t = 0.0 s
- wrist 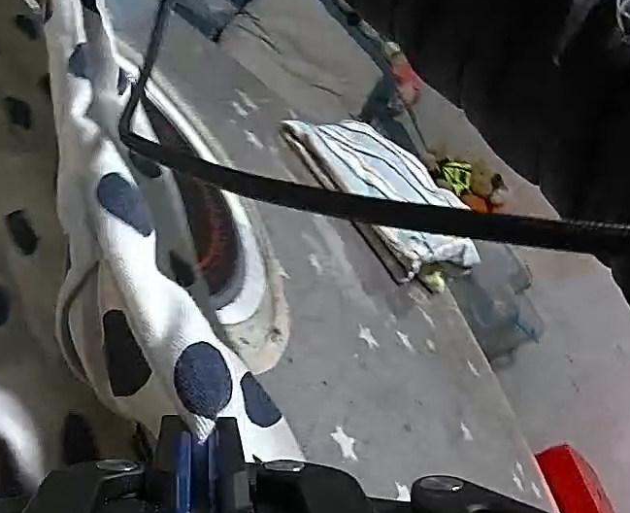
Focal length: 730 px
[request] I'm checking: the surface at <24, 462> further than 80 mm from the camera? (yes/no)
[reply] yes
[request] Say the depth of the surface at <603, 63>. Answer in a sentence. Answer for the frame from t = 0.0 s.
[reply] The surface at <603, 63> sits about 255 mm away.
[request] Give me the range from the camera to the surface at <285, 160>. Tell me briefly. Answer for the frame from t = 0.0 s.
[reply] Looks like 675 mm.
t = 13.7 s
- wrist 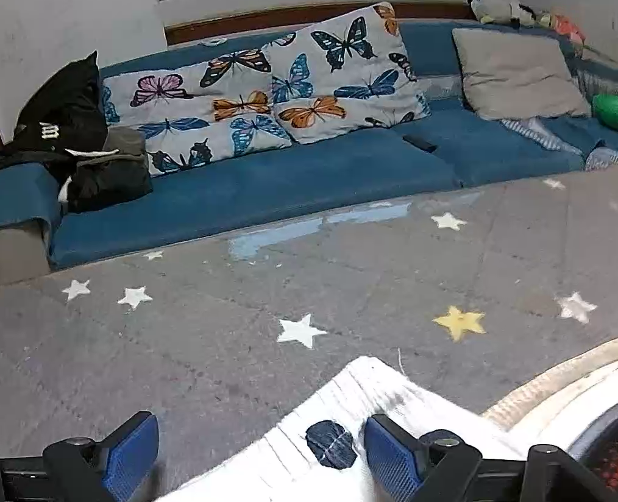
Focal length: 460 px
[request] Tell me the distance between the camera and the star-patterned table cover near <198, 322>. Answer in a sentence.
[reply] The camera is 241 mm from the star-patterned table cover near <198, 322>.
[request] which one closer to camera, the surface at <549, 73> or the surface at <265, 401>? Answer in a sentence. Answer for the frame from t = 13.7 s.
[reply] The surface at <265, 401> is the nearer one.
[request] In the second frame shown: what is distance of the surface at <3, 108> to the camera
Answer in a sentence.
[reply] The camera is 1489 mm from the surface at <3, 108>.
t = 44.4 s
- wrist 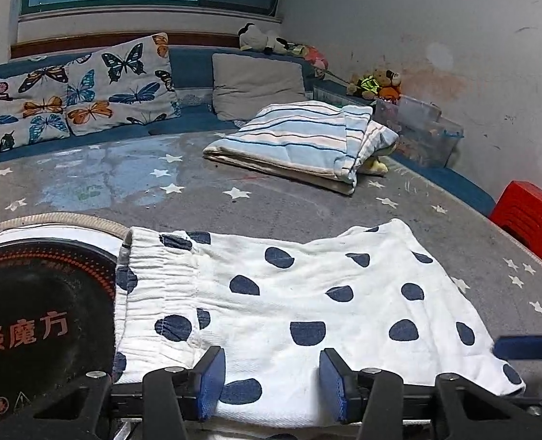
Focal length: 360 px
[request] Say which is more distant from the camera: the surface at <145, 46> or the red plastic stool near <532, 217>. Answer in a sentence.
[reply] The more distant is the surface at <145, 46>.
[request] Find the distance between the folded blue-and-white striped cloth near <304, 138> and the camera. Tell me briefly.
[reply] Somewhere near 464 mm.
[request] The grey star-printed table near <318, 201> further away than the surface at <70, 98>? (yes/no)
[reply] no
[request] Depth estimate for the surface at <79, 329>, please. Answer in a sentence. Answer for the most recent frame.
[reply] Its depth is about 203 mm.
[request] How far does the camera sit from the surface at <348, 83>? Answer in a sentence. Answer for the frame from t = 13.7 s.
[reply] It's roughly 1578 mm from the lens.
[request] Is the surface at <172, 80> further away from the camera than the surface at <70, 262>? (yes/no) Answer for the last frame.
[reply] yes
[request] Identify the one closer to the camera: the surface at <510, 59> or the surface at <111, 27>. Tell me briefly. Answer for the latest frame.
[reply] Looks like the surface at <510, 59>.
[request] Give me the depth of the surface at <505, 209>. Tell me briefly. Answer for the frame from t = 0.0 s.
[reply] Approximately 2411 mm.
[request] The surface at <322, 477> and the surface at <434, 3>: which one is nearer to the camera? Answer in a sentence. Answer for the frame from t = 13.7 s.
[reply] The surface at <322, 477> is in front.
